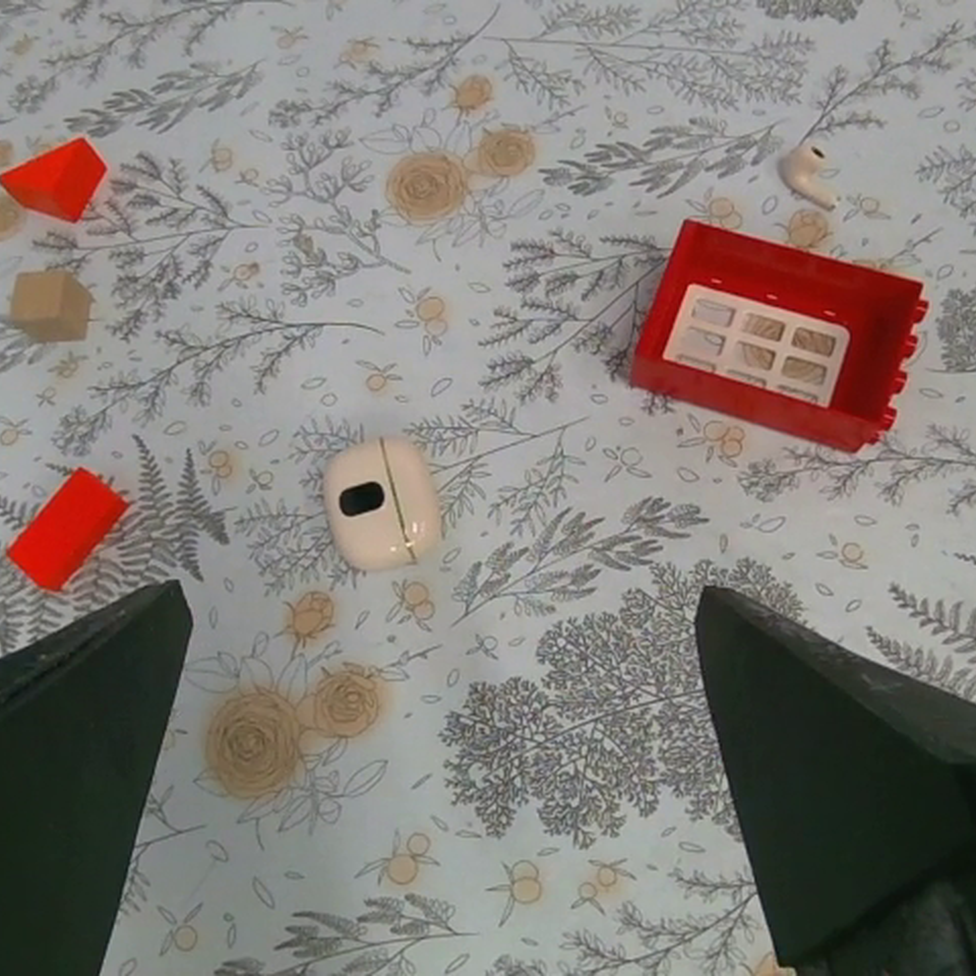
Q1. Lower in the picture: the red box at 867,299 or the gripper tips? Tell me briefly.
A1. The gripper tips are lower in the picture.

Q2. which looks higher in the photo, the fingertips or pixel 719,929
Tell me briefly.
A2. In the photo, the fingertips appear higher than pixel 719,929.

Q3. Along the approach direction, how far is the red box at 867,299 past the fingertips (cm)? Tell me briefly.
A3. 20.8 cm more.

